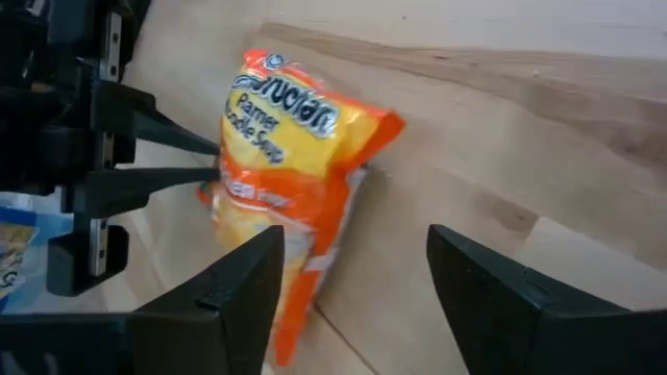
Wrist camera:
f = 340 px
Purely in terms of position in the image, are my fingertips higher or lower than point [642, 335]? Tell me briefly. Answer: The fingertips are higher in the image.
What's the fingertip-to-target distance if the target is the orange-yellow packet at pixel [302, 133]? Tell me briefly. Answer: Measured from the fingertips, the orange-yellow packet at pixel [302, 133] is 59 mm away.
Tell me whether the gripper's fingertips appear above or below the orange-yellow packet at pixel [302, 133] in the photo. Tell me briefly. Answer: In the photo, the gripper's fingertips are below the orange-yellow packet at pixel [302, 133].
